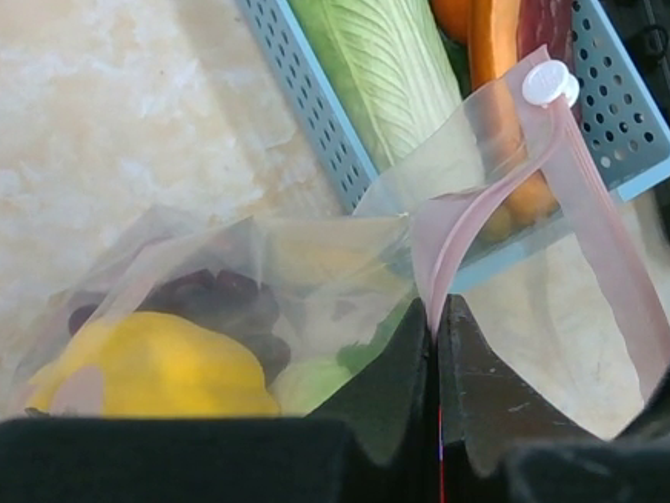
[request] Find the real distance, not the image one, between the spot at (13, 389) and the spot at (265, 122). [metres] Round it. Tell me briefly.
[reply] From the spot at (13, 389) to the spot at (265, 122) it is 0.21 m.
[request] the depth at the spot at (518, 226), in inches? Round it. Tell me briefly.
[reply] The range from the camera to the spot at (518, 226) is 14 in.
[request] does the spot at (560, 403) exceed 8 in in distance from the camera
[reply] Yes.
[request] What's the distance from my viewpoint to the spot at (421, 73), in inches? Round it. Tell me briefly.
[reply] Looking through the camera, the spot at (421, 73) is about 14 in away.
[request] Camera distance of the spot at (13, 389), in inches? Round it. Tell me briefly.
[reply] Looking through the camera, the spot at (13, 389) is about 15 in away.
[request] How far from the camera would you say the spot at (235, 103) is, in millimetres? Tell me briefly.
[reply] In this image, the depth of the spot at (235, 103) is roughly 437 mm.
